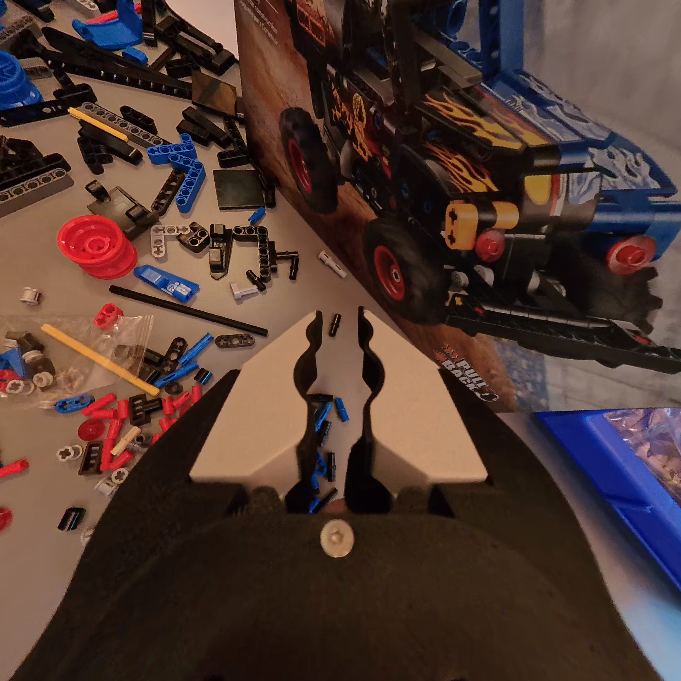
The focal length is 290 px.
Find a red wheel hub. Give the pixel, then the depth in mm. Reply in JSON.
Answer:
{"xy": [96, 246], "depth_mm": 168}

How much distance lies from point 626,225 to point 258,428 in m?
0.118

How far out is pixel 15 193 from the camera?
170 millimetres

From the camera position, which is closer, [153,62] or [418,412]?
[418,412]

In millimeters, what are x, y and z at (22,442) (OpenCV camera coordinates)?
(-161, 52, 145)

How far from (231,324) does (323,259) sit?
0.259 ft

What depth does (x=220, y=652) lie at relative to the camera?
0.125 feet

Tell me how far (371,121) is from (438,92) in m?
0.034

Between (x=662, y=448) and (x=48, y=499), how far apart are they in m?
0.371

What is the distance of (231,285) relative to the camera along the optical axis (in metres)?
0.184

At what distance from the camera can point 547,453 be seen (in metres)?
0.210

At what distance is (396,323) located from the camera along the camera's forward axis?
211mm

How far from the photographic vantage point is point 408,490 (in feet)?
0.197

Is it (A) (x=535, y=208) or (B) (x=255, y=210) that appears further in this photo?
(B) (x=255, y=210)

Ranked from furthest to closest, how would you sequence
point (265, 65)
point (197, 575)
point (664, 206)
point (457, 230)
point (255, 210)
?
point (255, 210), point (265, 65), point (457, 230), point (664, 206), point (197, 575)

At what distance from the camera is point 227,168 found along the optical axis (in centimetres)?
21.5

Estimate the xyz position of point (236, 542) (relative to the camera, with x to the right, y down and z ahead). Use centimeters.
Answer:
(-1.8, 3.4, 4.9)

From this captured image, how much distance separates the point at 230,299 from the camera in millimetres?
189
